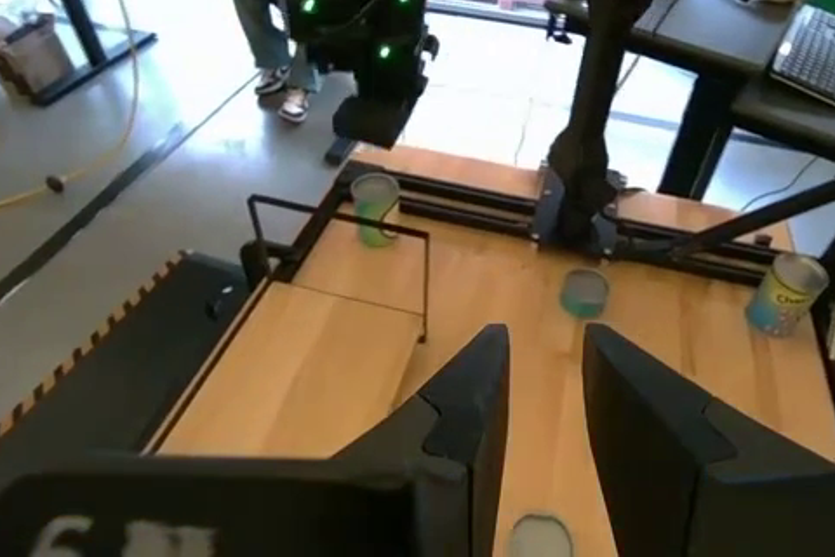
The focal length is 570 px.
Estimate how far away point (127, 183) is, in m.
2.195
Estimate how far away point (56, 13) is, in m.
2.870
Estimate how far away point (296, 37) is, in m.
0.487
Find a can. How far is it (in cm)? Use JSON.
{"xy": [795, 279], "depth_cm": 70.7}
